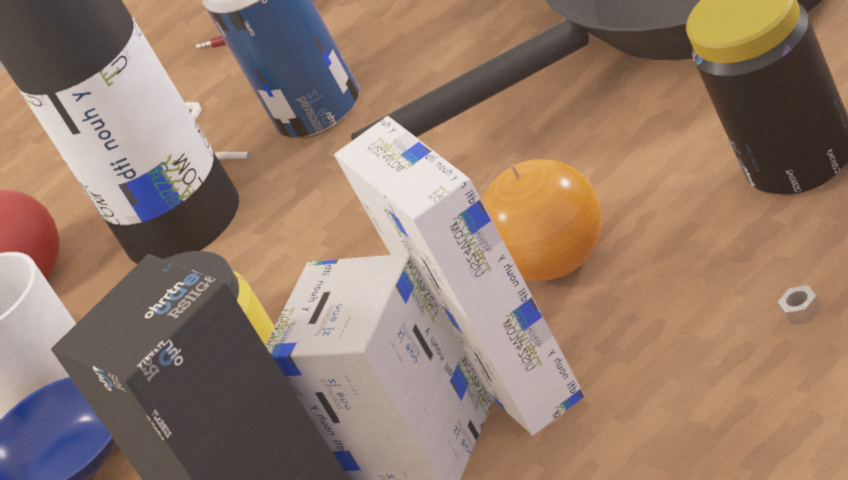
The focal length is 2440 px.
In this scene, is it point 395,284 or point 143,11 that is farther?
point 143,11

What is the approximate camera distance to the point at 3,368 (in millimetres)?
1558

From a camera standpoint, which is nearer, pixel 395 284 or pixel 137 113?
pixel 395 284

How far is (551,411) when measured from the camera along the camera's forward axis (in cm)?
136.7

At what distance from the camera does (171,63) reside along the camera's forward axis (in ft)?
6.087

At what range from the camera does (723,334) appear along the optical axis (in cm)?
136.6

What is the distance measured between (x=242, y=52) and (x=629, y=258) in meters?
0.347

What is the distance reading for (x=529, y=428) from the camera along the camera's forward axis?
136.4 centimetres

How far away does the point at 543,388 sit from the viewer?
135.8cm

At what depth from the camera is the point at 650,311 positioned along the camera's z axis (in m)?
1.407

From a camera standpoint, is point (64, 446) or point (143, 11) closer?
point (64, 446)

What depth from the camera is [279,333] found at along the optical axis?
1.330m

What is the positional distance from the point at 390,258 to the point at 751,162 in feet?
0.760

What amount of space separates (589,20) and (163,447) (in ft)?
1.678

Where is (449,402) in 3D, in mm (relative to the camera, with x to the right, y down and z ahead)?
(14, 91, 1361)

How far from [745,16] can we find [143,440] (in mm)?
413

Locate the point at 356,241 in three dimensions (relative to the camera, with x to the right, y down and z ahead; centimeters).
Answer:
(-4.4, 0.1, 158.0)
